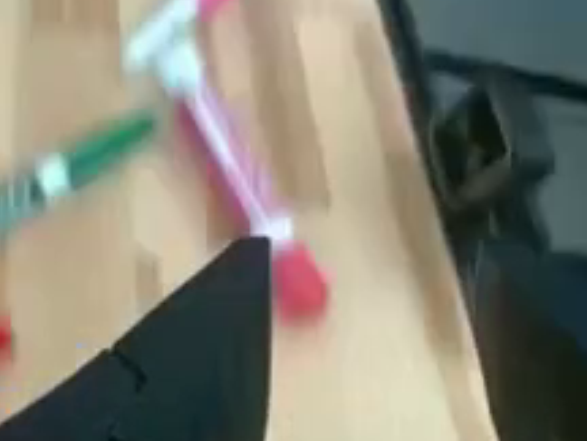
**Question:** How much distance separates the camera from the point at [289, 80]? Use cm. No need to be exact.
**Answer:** 40

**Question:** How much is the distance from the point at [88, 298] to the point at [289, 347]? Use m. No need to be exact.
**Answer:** 0.07

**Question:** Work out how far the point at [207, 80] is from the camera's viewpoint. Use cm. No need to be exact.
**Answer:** 37

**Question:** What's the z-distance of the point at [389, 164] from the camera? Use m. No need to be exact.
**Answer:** 0.40

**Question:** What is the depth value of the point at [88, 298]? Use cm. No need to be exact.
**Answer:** 30

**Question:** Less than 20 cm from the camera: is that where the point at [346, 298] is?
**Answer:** no

